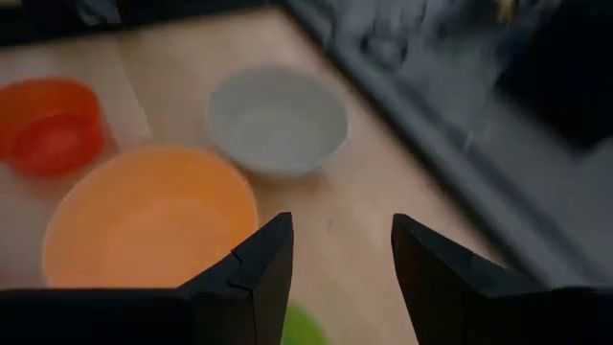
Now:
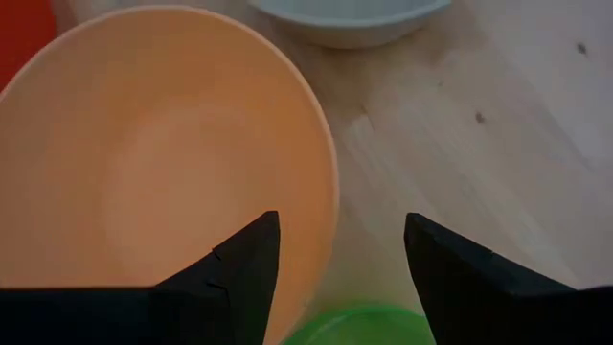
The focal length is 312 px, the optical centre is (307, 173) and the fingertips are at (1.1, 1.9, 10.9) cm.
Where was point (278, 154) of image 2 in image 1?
[226, 230]
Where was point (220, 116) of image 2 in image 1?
[196, 206]
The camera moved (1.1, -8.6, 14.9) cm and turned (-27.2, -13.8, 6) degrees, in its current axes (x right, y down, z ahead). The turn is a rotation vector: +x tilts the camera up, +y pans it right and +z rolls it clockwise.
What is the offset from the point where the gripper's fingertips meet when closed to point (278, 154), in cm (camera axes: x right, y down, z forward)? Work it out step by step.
In image 1: (226, 230)
Lens distortion: small
Without the rotation = (226, 230) rotated by (27.2, 13.8, -6) degrees = (302, 83)
Shift in y = 83 - 154 = -71 px
Pixels from centre = 83 - 173 = -90 px
Depth = (focal length * move down - pixels from centre * move ahead) / shift = (312 * (-8.6) - (-90) * 14.9) / (-71) = (-2683.2 - (-1341)) / (-71) = -1342.2 / (-71) = 18.9 cm
Right of the camera = (x - centre x) * depth / focal length = (278 - 307) * 18.9 / 312 = -1.8 cm
Down from the camera = (y - centre y) * depth / focal length = (154 - 173) * 18.9 / 312 = -1.2 cm
From the fingertips = (right, down, depth) - fingertips = (-1.8, -1.2, 18.9) - (1.1, 1.9, 10.9) = (-2.9, -3.1, 8.0) cm
Between the fingers? no
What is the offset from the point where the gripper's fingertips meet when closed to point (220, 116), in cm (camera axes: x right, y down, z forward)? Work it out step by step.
In image 1: (196, 206)
Lens distortion: small
Without the rotation = (196, 206) rotated by (27.2, 13.8, -6) degrees = (269, 62)
Shift in y = 62 - 116 = -54 px
Pixels from centre = 62 - 173 = -111 px
Depth = (focal length * move down - pixels from centre * move ahead) / shift = (312 * (-8.6) - (-111) * 14.9) / (-54) = (-2683.2 - (-1653.9)) / (-54) = -1029.3 / (-54) = 19.1 cm
Right of the camera = (x - centre x) * depth / focal length = (220 - 307) * 19.1 / 312 = -5.3 cm
Down from the camera = (y - centre y) * depth / focal length = (116 - 173) * 19.1 / 312 = -3.5 cm
From the fingertips = (right, down, depth) - fingertips = (-5.3, -3.5, 19.1) - (1.1, 1.9, 10.9) = (-6.4, -5.4, 8.2) cm
Between the fingers? no
